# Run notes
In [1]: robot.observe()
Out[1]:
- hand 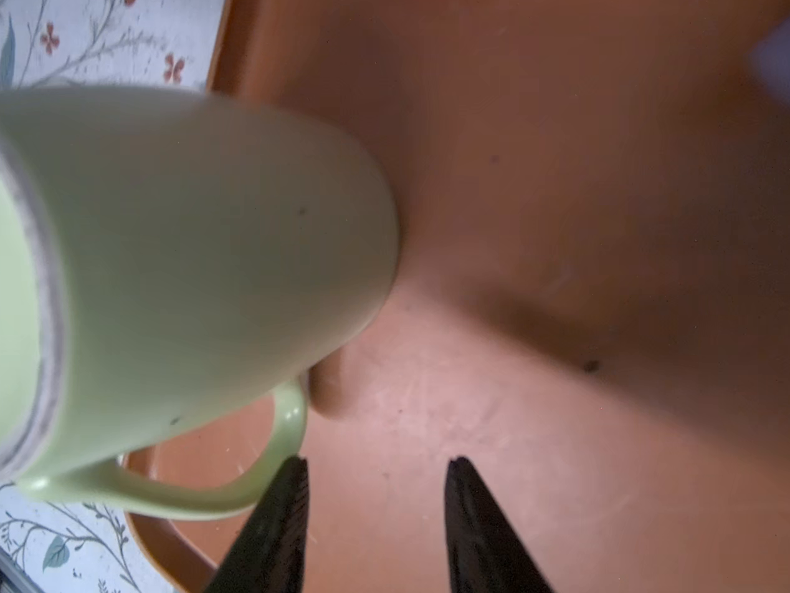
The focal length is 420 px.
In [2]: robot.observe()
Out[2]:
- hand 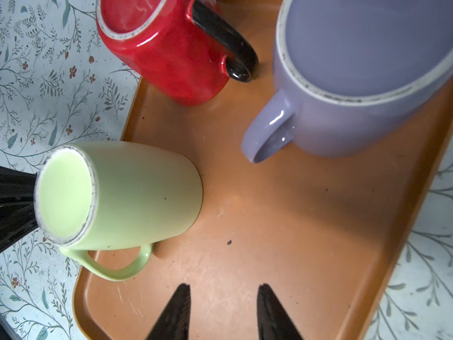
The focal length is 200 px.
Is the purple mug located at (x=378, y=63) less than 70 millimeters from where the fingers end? no
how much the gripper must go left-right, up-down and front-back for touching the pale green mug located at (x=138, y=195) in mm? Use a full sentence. Along the gripper's own axes, the pale green mug located at (x=138, y=195) is offset from the fingertips by 57 millimeters to the left, 16 millimeters up and 57 millimeters forward.
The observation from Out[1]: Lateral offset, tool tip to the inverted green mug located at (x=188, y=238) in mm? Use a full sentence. The left-right offset of the inverted green mug located at (x=188, y=238) with respect to the end effector is 31 millimeters to the left.
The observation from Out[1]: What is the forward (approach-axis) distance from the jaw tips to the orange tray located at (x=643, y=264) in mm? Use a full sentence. The remaining forward travel before the fingers are even with the orange tray located at (x=643, y=264) is 41 millimeters.
